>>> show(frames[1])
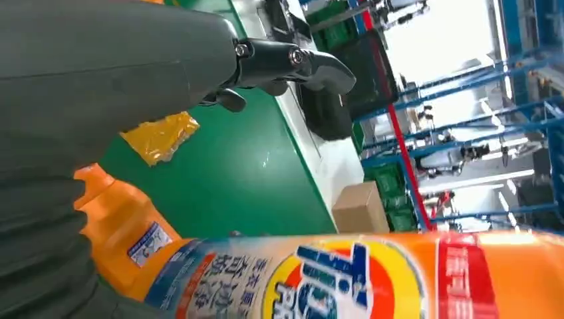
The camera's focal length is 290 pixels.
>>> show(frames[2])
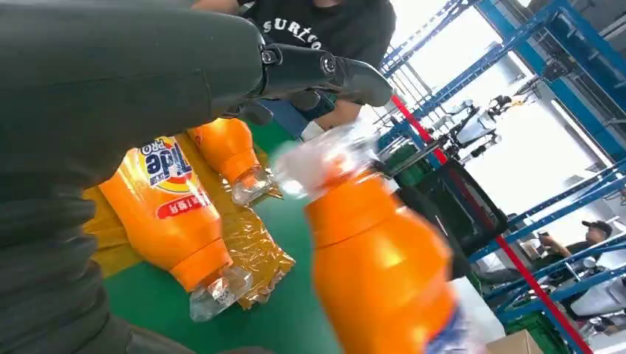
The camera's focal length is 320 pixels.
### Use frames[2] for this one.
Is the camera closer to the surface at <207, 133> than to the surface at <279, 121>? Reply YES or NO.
YES

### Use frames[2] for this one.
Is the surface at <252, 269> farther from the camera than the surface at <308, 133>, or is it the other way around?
the surface at <308, 133>

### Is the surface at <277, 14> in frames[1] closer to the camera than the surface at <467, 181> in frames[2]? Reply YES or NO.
YES

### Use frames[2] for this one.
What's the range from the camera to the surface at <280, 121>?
705mm

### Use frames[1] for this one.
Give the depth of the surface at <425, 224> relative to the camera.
2521mm

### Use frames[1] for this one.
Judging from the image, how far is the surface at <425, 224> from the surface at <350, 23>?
1806mm

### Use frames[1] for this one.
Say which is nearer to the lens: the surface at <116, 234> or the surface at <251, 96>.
the surface at <116, 234>

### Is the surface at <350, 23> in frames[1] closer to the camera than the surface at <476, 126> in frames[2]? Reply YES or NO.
YES

